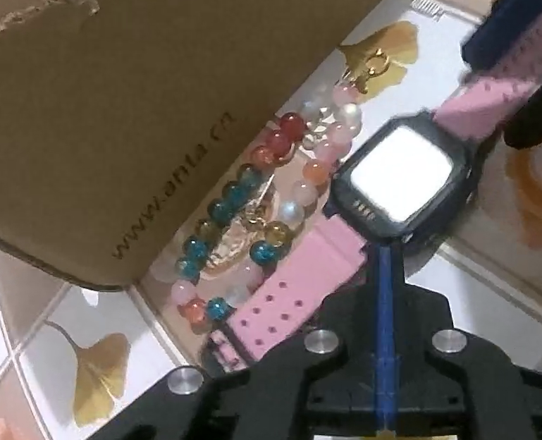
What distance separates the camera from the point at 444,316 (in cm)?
8.9

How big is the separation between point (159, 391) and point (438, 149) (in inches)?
4.24

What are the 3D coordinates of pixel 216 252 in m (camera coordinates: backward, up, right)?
(-0.169, -0.013, -0.021)

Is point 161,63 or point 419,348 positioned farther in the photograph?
point 161,63

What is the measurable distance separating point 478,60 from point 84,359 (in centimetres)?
21.0

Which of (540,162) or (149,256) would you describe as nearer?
(540,162)

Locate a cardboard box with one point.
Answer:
[206, 5]

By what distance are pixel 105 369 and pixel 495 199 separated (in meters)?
0.17

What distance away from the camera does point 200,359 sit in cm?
15.5

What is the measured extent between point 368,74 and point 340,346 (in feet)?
0.41

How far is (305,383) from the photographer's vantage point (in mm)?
77

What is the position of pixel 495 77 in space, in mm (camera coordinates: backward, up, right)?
(-136, 52, 81)

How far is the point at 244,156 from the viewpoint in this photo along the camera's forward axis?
0.18 meters

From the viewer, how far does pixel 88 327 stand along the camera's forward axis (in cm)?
18.7

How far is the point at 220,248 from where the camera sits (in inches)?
6.65

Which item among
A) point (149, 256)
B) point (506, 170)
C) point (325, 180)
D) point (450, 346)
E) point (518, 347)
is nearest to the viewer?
point (450, 346)

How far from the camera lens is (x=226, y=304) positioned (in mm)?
159

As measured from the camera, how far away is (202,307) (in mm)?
163

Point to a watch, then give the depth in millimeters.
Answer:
(399, 178), 132 millimeters
